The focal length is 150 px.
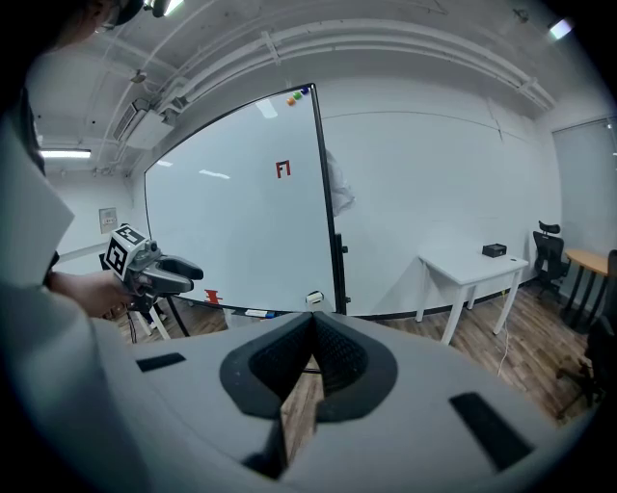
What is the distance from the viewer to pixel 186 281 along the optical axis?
0.684 feet

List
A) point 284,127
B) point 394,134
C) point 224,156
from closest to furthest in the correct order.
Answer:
1. point 284,127
2. point 224,156
3. point 394,134

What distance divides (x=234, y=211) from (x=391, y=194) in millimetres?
1278

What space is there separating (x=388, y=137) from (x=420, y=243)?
3.471 ft

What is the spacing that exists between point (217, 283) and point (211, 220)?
31.4cm

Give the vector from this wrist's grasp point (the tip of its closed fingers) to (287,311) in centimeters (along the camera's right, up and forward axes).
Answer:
(-9.2, -24.0, 48.0)

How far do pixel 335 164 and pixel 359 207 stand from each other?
905mm

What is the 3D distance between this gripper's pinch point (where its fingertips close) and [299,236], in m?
0.409

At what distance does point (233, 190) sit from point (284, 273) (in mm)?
388

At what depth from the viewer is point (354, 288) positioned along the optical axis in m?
1.463

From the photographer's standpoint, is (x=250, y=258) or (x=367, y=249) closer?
(x=250, y=258)

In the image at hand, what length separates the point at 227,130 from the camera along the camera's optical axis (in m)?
0.469

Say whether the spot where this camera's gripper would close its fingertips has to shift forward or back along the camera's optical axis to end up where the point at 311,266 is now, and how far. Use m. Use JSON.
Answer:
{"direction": "forward", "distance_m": 0.416}

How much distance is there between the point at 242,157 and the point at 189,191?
0.344m

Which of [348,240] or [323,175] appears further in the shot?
[348,240]

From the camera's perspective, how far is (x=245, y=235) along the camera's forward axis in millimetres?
548

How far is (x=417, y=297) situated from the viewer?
4.431 feet

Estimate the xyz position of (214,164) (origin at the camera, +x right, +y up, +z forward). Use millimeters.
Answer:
(-411, 338, 510)

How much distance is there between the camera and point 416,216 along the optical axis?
1187 mm

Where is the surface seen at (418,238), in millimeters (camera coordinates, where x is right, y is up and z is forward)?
(1048, 48, 1225)

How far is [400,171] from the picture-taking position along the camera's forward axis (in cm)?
113.3

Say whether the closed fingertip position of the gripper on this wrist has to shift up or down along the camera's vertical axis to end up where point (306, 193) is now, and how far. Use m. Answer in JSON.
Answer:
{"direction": "up", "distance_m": 0.222}

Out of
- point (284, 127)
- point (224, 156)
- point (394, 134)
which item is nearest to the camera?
point (284, 127)

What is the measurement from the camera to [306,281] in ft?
1.773

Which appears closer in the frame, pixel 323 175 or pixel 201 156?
pixel 323 175

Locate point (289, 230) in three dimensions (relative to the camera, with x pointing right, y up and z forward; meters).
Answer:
(-0.075, 0.045, 0.509)

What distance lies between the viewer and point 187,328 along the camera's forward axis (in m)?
1.480
